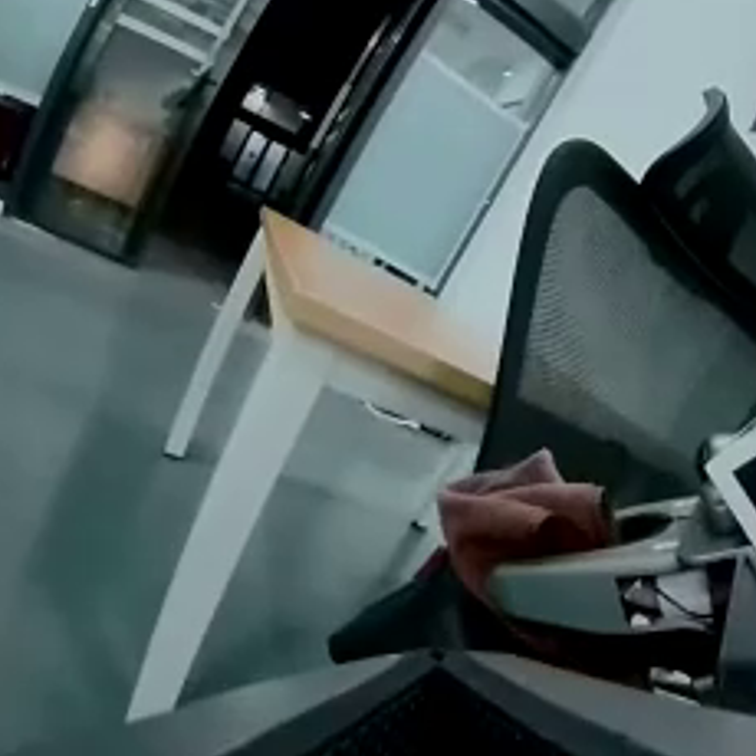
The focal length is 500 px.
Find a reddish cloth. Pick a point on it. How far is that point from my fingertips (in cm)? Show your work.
Where the fingertips would meet: at (467, 654), depth ≈ 11.0 cm
Reddish cloth: at (514, 514), depth ≈ 23.2 cm
Forward = object depth - fingertip depth = 23.2 - 11.0 = 12.2 cm
Right of the fingertips ≈ 3.0 cm
Down from the fingertips ≈ -1.1 cm
Straight-line distance = √(forward² + right² + down²) = √(12.2² + 3.0² + (-1.1)²) = 12.6 cm
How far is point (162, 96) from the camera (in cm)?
216.7
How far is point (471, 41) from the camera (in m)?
2.560
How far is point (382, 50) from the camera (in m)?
2.453
